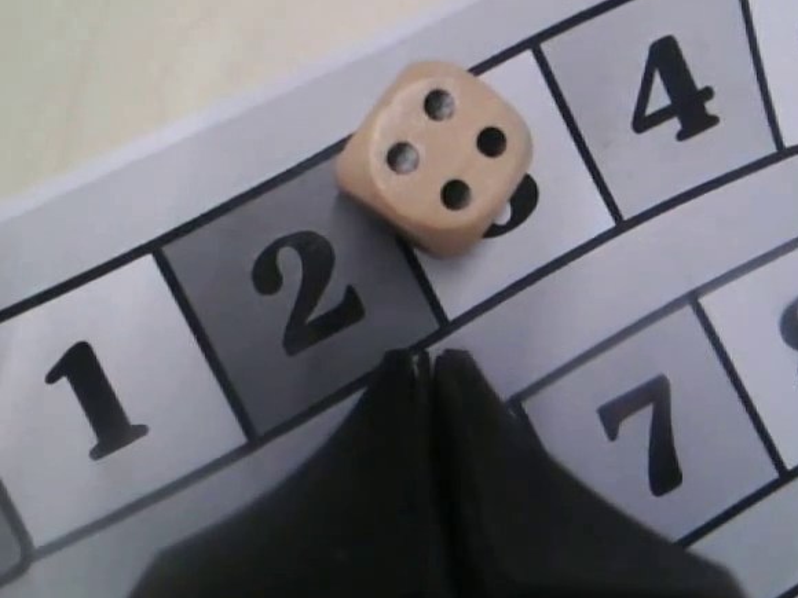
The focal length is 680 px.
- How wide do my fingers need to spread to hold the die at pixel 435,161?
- 2.8 cm
